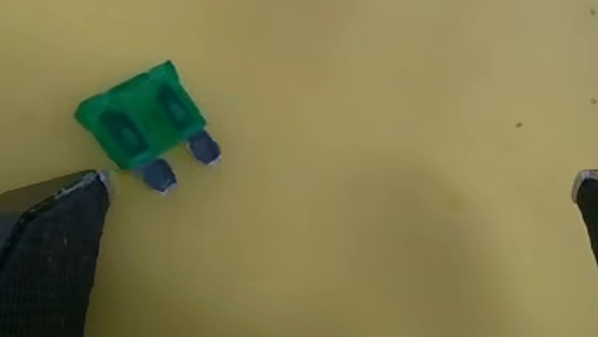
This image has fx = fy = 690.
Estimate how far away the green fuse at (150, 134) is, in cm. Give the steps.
True span ≈ 1.7 cm
Endpoints: (120, 84), (175, 177)
Apparent span = √((175 - 120)² + (177 - 84)²) = 108 px
Distance from the camera = focal length · true span / apparent span = 690 · 1.7 / 108 = 10.9 cm
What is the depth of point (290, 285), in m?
0.110
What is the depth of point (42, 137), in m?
0.105
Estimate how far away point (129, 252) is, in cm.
10.1
